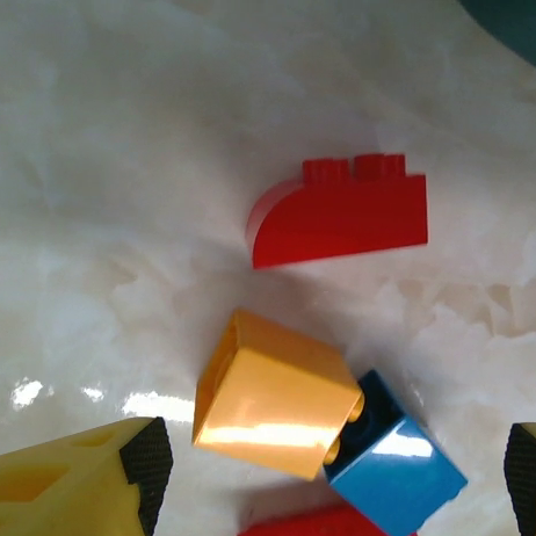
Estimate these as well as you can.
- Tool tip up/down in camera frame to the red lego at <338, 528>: down
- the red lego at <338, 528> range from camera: 16.5 centimeters
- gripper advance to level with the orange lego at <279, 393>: 2.9 centimeters
